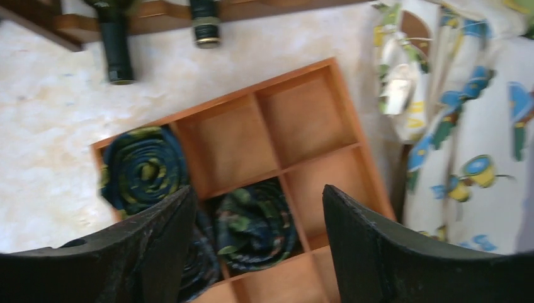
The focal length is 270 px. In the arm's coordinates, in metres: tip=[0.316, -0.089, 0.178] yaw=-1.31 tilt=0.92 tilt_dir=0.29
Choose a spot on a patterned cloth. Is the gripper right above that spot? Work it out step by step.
Patterned cloth: at (256, 237)
Where the gripper would land: (265, 180)
Offset right in the image ~ -0.007 m
Offset up in the image ~ -0.050 m
Image right, in the arm's axes = (cos(yaw), sin(yaw)) = (cos(-1.31), sin(-1.31)) = (0.258, -0.966)
Image up, in the arm's axes = (-sin(yaw), cos(yaw)) = (0.966, 0.258)
Move = offset right * image right + offset up * image up = -0.007 * (0.258, -0.966) + (-0.050) * (0.966, 0.258) = (-0.050, -0.006) m
New position = tip + move = (0.316, -0.089) + (-0.050, -0.006) = (0.266, -0.095) m
Distance to move = sqrt((-0.050)**2 + (-0.006)**2) = 0.050 m
Lined up (within 0.02 m)? 0.050 >= 0.02, so no
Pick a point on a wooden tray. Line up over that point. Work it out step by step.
Wooden tray: at (279, 129)
Where the gripper would land: (265, 180)
Offset right in the image ~ 0.013 m
Offset up in the image ~ 0.054 m
Image right, in the arm's axes = (cos(yaw), sin(yaw)) = (cos(-1.31), sin(-1.31)) = (0.258, -0.966)
Image up, in the arm's axes = (-sin(yaw), cos(yaw)) = (0.966, 0.258)
Move = offset right * image right + offset up * image up = 0.013 * (0.258, -0.966) + 0.054 * (0.966, 0.258) = (0.056, 0.001) m
New position = tip + move = (0.316, -0.089) + (0.056, 0.001) = (0.372, -0.088) m
Distance to move = sqrt(0.056**2 + 0.001**2) = 0.056 m
Lined up to begin with (within 0.02 m)? 0.056 >= 0.02, so no
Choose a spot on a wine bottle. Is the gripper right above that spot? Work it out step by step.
Wine bottle: at (204, 36)
Where the gripper would land: (265, 180)
Offset right in the image ~ -0.063 m
Offset up in the image ~ 0.143 m
Image right, in the arm's axes = (cos(yaw), sin(yaw)) = (cos(-1.31), sin(-1.31)) = (0.258, -0.966)
Image up, in the arm's axes = (-sin(yaw), cos(yaw)) = (0.966, 0.258)
Move = offset right * image right + offset up * image up = -0.063 * (0.258, -0.966) + 0.143 * (0.966, 0.258) = (0.122, 0.098) m
New position = tip + move = (0.316, -0.089) + (0.122, 0.098) = (0.438, 0.009) m
Distance to move = sqrt(0.122**2 + 0.098**2) = 0.156 m
Lined up (within 0.02 m)? 0.156 >= 0.02, so no
